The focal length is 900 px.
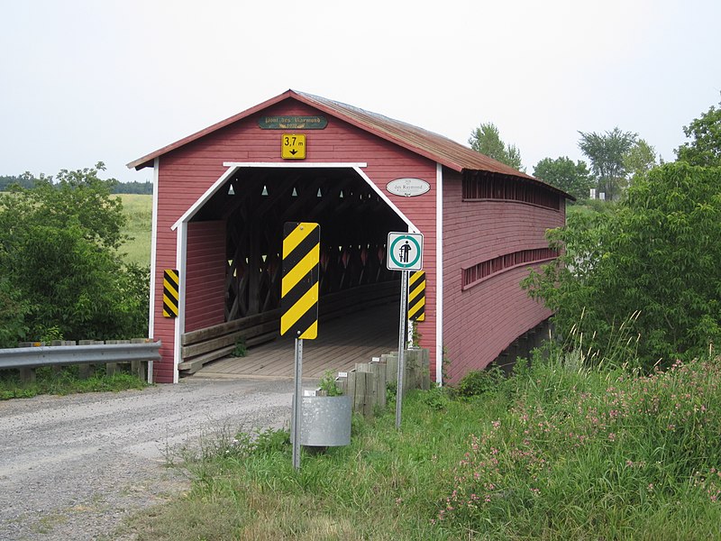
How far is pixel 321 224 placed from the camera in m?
19.3

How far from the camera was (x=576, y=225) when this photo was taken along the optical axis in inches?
663

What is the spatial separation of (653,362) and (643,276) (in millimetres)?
1461

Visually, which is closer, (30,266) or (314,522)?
(314,522)

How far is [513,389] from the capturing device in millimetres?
10328

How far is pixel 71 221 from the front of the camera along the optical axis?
15398 millimetres

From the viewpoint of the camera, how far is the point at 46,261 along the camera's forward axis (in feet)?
46.4

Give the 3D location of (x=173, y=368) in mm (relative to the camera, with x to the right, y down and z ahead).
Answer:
(-2659, 1391, 12859)

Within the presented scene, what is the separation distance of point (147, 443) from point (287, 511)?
2.96m

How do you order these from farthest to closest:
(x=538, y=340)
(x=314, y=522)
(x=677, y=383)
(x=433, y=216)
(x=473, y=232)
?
(x=538, y=340) → (x=473, y=232) → (x=433, y=216) → (x=677, y=383) → (x=314, y=522)

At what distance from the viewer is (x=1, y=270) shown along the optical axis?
1420cm

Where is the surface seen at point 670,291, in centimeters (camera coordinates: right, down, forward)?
(527, 36, 1534)

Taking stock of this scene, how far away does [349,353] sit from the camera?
50.1 ft

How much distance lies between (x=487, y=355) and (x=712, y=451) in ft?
35.5

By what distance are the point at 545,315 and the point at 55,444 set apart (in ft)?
61.7

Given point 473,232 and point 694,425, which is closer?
point 694,425

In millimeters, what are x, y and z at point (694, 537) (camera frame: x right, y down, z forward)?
(1897, 1518, 5137)

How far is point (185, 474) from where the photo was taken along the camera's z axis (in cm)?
688

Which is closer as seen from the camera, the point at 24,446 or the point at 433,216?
the point at 24,446

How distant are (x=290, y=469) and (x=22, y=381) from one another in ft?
19.5

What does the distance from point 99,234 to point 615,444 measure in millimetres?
16311

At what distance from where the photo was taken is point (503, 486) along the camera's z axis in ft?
19.1

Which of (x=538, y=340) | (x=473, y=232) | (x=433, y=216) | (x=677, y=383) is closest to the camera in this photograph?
(x=677, y=383)
